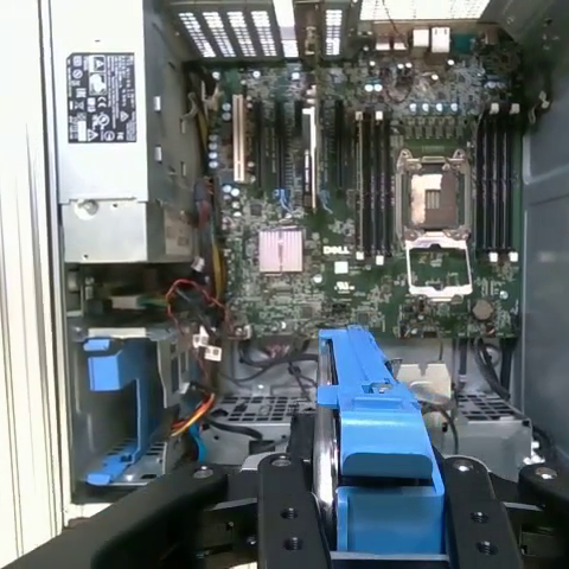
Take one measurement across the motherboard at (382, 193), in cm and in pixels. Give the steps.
Physical span ≈ 31.2 cm
Opposite edges: (217, 197), (519, 190)
Span in pixels = √((519 - 217)² + (197 - 190)²) = 302 px
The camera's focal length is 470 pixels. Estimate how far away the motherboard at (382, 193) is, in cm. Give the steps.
Depth = focal length · physical span / span in pixels = 470 · 31.2 / 302 = 48.6 cm
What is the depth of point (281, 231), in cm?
47.7
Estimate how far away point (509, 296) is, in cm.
48.5
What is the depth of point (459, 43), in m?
0.460
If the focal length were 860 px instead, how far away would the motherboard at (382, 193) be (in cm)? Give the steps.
Depth = focal length · physical span / span in pixels = 860 · 31.2 / 302 = 88.8 cm
